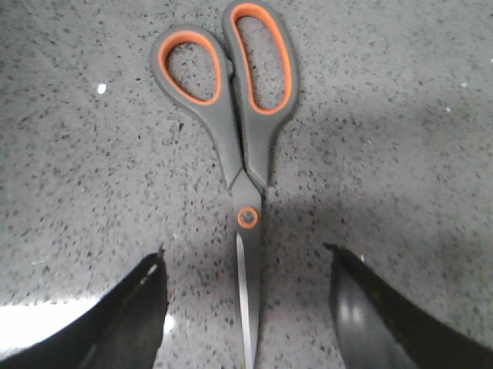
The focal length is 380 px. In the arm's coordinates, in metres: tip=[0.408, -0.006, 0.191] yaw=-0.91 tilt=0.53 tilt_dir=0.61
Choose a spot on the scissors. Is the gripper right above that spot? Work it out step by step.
Scissors: at (243, 141)
Where the gripper would land: (246, 264)
Gap right in the image ≈ 0.001 m
Gap up in the image ≈ 0.064 m
Image right, in the arm's axes = (cos(yaw), sin(yaw)) = (cos(-0.91), sin(-0.91)) = (0.614, -0.790)
Image up, in the arm's axes = (-sin(yaw), cos(yaw)) = (0.790, 0.614)
Move = gap right · image right + gap up · image up = 0.001 · (0.614, -0.790) + 0.064 · (0.790, 0.614) = (0.051, 0.039) m
Target = tip + move = (0.408, -0.006) + (0.051, 0.039) = (0.459, 0.033) m
Distance to move = √(0.051² + 0.039²) = 0.064 m
Lined up (within 0.02 m)? 0.064 ≥ 0.02, so no
